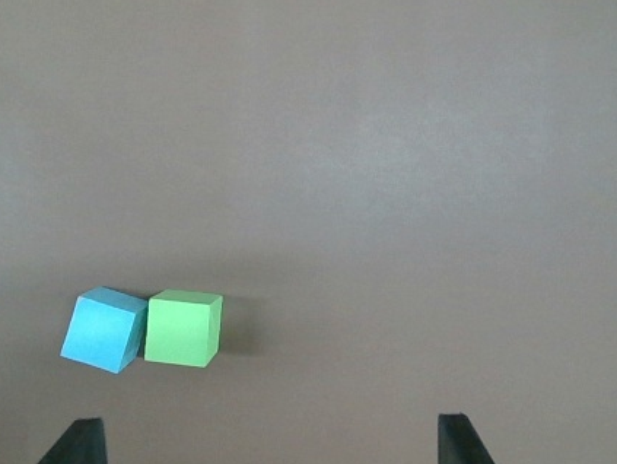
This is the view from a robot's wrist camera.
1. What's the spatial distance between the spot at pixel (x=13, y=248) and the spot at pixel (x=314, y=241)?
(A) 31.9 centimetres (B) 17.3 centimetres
A
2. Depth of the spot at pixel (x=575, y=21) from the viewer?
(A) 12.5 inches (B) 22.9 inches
B
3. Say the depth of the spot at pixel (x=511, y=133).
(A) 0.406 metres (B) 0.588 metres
B
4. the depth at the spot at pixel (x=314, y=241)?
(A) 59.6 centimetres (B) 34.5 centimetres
A
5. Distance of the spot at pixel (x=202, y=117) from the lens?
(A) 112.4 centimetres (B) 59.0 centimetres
B
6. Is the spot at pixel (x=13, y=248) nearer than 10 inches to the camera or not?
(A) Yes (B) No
B
